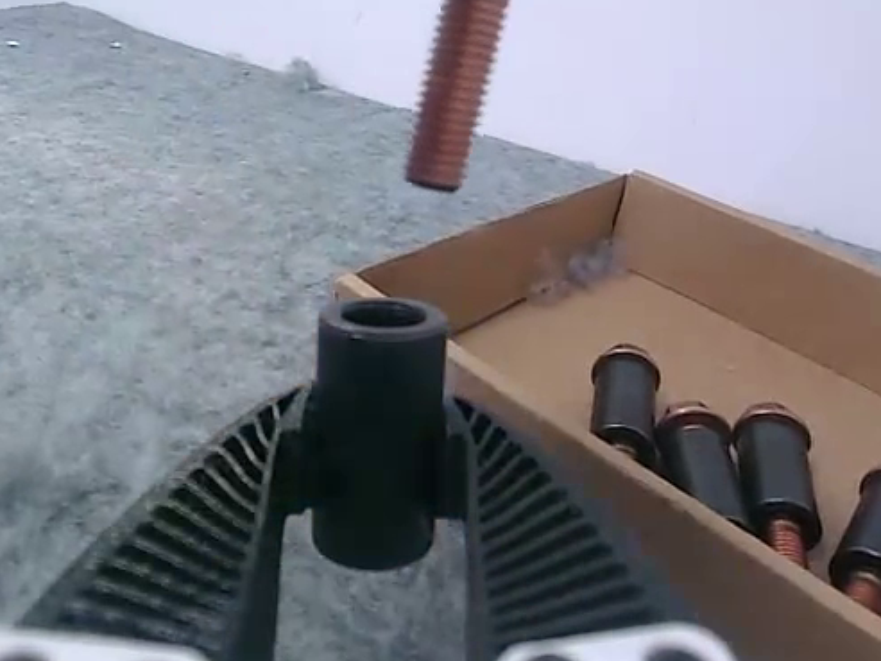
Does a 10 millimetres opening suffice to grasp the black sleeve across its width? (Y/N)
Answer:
N
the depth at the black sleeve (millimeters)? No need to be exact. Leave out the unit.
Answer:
115
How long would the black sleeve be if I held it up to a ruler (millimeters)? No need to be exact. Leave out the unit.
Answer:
41
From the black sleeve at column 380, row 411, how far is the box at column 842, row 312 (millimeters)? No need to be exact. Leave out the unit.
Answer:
242
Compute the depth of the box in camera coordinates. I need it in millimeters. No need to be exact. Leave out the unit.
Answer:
295
